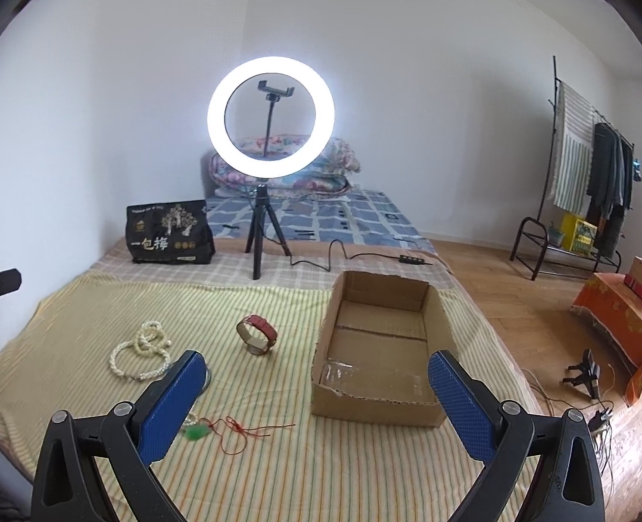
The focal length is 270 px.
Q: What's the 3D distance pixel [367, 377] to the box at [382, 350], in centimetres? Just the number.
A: 6.1
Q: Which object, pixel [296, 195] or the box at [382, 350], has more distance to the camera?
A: pixel [296, 195]
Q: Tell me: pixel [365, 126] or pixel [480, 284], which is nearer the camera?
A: pixel [480, 284]
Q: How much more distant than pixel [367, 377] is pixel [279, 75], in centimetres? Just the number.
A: 10.3
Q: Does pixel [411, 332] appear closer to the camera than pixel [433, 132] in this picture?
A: Yes
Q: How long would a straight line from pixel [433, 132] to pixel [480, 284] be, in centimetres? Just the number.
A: 104.5
